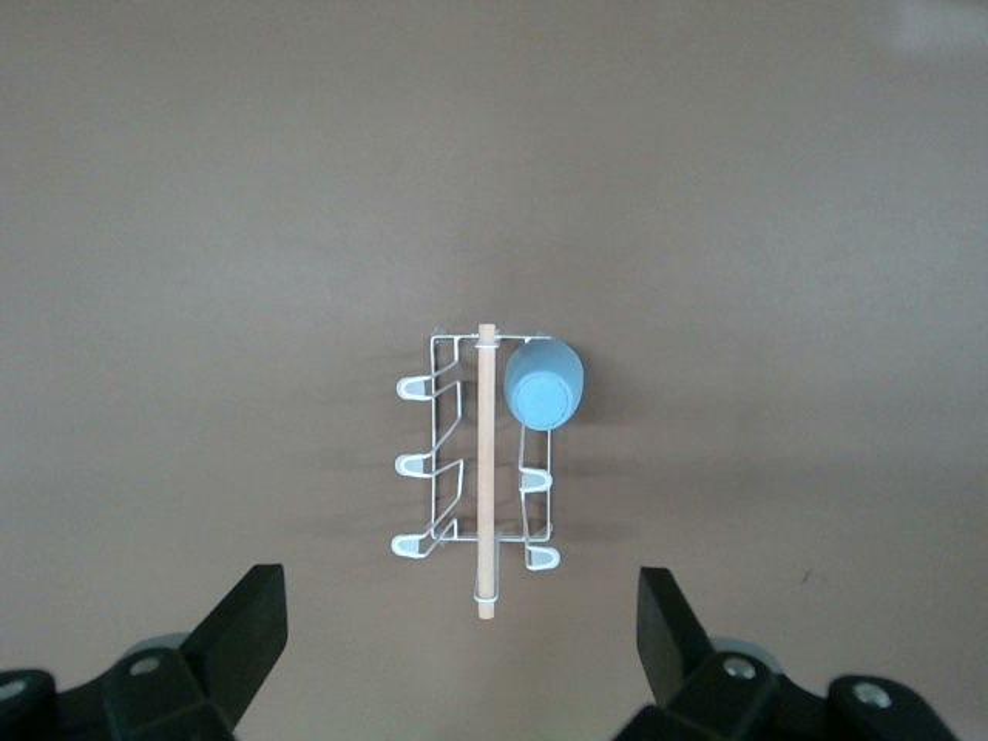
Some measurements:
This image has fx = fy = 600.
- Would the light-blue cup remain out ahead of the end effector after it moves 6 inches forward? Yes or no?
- yes
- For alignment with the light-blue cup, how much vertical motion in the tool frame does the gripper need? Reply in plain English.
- Approximately 1.4 inches up.
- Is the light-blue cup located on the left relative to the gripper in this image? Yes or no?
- no
